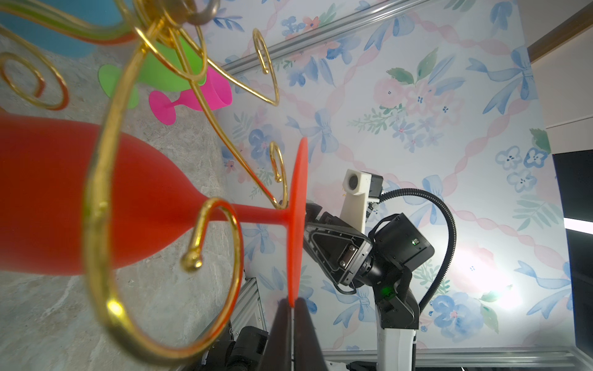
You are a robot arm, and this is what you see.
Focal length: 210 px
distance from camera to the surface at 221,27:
23.3 inches.
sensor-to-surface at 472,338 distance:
25.3 inches.
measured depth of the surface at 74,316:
11.3 inches.
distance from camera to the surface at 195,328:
19.0 inches.
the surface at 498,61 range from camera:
23.0 inches.
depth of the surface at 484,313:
24.7 inches.
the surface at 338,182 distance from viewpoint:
27.7 inches.
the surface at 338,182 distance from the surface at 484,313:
22.4 inches.
